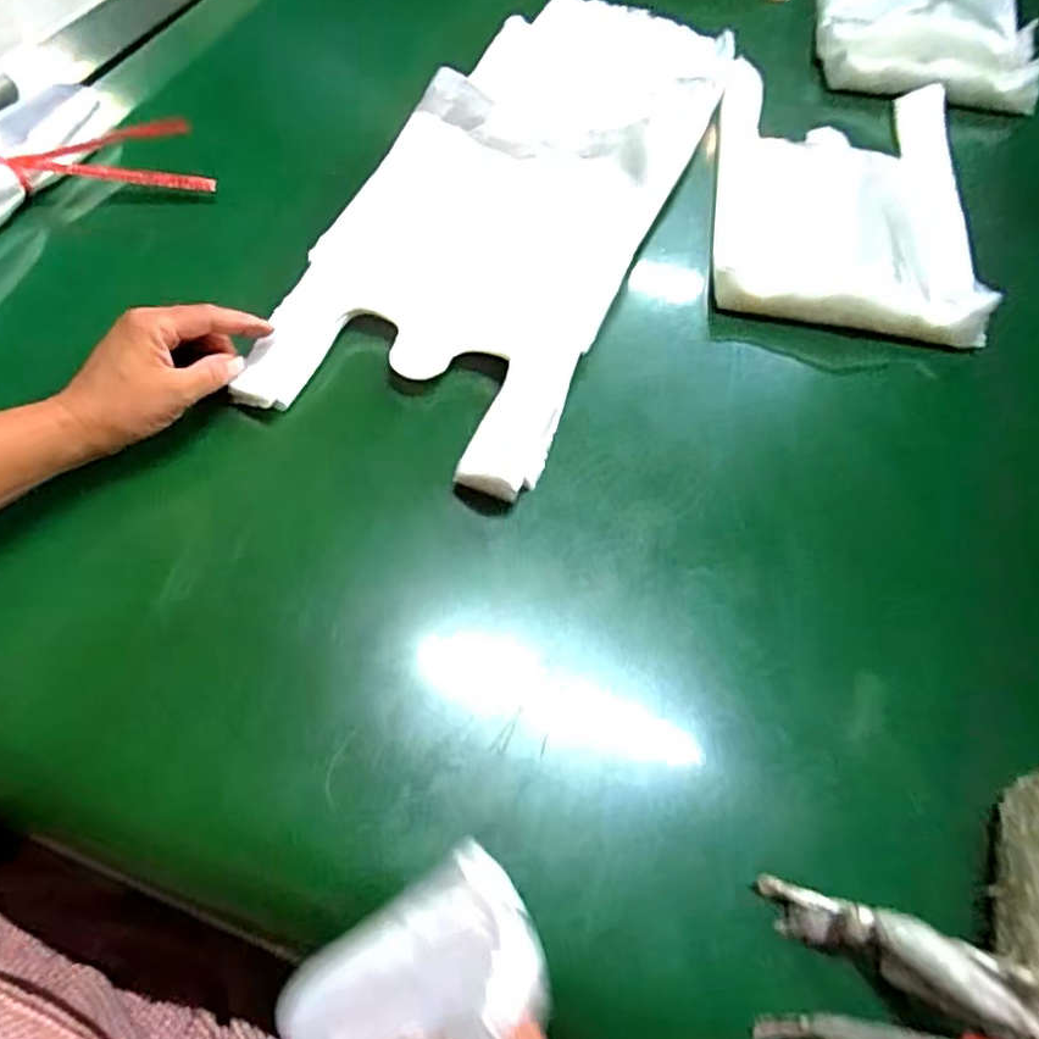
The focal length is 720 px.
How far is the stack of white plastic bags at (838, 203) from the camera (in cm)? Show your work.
Endpoints: (927, 86), (927, 344)
Real span ≈ 21.7 cm
Span in pixels = 344 - 86 = 258 px
Depth = focal length · real span / span in pixels = 720 · 21.7 / 258 = 60.6 cm
